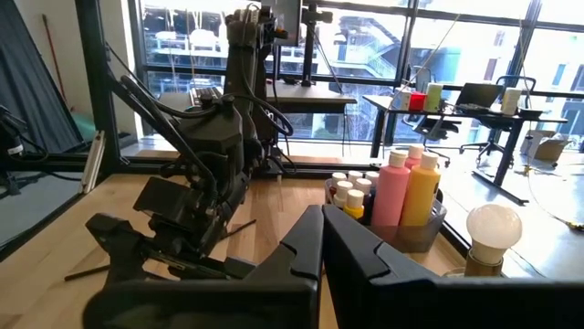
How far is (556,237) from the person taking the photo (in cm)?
218.8

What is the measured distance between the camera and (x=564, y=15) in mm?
3416

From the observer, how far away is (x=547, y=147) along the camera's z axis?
135.63 inches

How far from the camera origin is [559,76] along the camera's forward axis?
3626 mm

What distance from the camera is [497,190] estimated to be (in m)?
2.891

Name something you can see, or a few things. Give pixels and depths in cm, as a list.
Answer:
- pink bottle (393, 194): 49.4 cm

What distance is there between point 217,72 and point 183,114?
343.3 cm

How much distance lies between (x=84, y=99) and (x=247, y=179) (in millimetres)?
3521

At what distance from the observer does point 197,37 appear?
3.329 m

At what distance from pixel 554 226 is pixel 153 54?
4.203 metres

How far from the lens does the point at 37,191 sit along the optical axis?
7.299 ft

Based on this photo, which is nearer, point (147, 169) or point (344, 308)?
point (344, 308)

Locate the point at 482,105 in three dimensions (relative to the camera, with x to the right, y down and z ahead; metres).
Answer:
(1.611, -0.513, 2.570)

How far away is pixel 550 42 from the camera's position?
3500mm

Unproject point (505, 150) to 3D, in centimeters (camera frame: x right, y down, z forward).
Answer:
(203.9, -13.7, 289.1)

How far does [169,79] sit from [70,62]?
93.1 cm

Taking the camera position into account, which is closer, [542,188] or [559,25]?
[542,188]

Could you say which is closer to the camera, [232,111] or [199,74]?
[232,111]
